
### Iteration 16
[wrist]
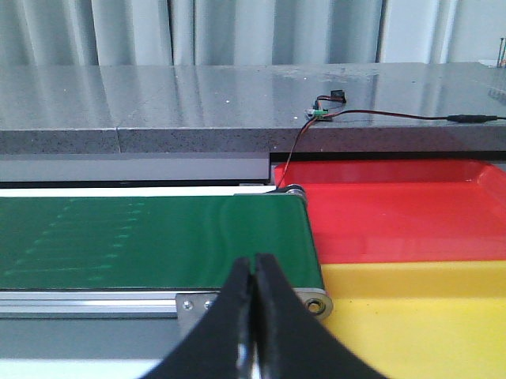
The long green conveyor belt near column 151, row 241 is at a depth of 0.35 metres.
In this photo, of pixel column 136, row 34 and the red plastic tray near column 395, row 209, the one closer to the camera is the red plastic tray near column 395, row 209.

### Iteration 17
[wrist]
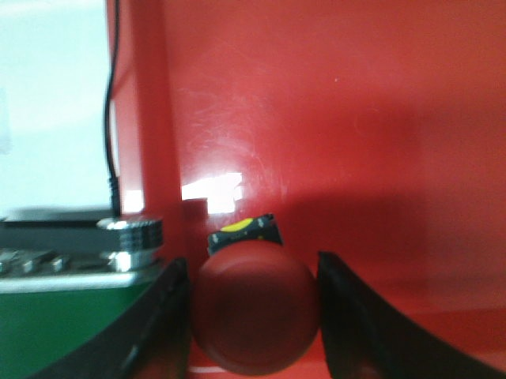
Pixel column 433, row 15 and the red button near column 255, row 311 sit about 0.20 metres from each other.
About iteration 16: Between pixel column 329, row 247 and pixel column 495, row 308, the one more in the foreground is pixel column 495, row 308.

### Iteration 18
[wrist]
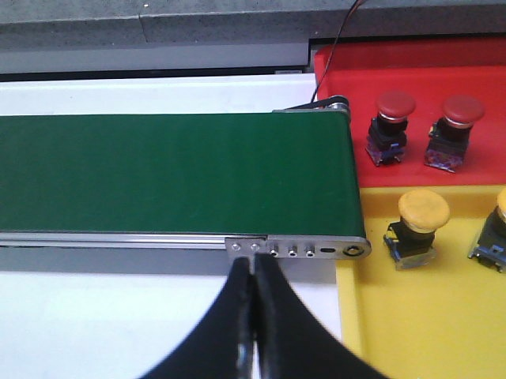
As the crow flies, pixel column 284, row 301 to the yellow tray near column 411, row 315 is 0.28 metres.
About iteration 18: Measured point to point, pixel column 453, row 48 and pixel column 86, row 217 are 0.49 metres apart.

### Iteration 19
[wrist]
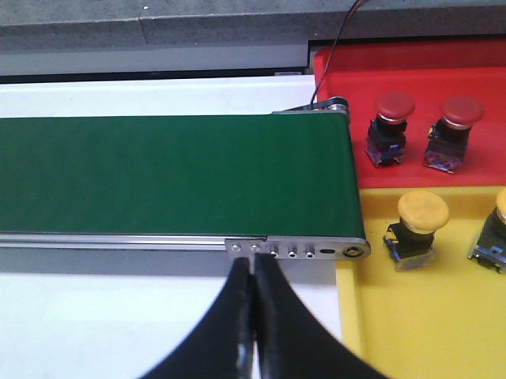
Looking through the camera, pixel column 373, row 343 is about 0.31 metres away.
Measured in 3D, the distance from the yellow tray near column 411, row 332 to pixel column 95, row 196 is 0.29 metres.
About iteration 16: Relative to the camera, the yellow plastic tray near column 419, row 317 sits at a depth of 0.35 metres.
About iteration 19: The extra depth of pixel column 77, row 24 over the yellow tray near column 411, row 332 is 0.21 metres.
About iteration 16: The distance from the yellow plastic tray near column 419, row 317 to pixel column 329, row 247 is 0.12 metres.
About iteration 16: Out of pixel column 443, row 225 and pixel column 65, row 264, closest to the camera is pixel column 65, row 264.
